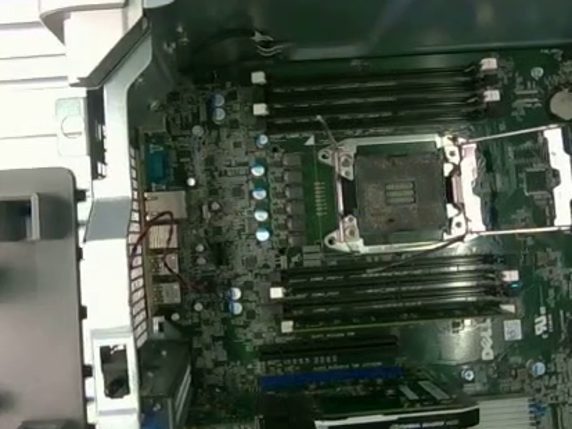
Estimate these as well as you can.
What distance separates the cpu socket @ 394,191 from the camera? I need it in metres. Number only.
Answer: 0.365
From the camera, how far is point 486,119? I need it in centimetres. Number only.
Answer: 37.2
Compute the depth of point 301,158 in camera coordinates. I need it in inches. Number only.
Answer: 14.3
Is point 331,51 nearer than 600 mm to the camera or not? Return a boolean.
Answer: True
